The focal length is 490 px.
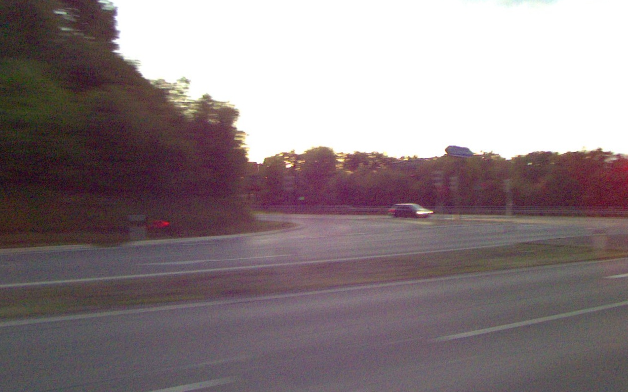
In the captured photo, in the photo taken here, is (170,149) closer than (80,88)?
Yes

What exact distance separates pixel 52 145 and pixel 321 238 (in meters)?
12.2

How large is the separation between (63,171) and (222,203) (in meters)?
10.1

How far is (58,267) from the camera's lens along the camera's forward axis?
39.2 feet

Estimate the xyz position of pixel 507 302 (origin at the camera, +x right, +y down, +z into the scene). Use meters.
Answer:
(3.27, 1.72, 8.09)

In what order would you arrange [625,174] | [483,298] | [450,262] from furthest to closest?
[625,174], [450,262], [483,298]

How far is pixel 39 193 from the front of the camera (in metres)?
21.0

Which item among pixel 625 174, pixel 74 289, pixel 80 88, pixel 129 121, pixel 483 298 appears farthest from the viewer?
pixel 625 174

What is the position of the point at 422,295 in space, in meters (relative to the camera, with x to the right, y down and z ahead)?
(2.00, 1.76, 8.87)

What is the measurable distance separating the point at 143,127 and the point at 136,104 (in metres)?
1.19

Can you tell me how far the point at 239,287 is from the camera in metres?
10.4

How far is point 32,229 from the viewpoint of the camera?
1941cm

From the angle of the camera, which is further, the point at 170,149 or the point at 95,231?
the point at 170,149

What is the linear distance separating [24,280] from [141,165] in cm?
1492

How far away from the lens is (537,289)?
9.38m

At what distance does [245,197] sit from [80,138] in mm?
14356

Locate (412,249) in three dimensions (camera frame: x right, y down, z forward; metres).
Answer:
(3.58, 1.86, 17.43)

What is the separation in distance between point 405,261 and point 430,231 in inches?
474

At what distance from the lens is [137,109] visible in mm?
23131

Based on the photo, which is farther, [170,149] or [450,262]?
[170,149]

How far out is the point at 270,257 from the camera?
14.8 metres

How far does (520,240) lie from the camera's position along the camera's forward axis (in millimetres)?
21617

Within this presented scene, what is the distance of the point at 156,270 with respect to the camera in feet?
38.2
